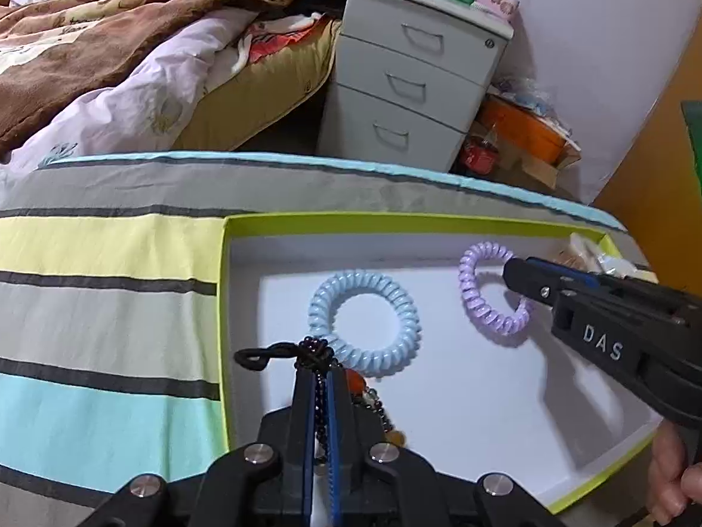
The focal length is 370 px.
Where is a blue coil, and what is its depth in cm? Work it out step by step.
Position in the image: (342, 285)
Edges: (324, 281), (409, 360)
Span in pixels = √((409 − 324)² + (360 − 281)²) = 116 px
True span ≈ 5.4 cm
Distance from the camera = focal length × true span / span in pixels = 370 × 5.4 / 116 = 17.2 cm
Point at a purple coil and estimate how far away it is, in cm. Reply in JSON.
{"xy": [481, 312], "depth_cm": 18.1}
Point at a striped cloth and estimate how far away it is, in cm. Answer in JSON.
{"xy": [73, 376], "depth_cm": 13.3}
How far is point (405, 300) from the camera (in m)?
0.178
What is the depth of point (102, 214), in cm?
18.9
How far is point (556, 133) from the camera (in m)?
0.895
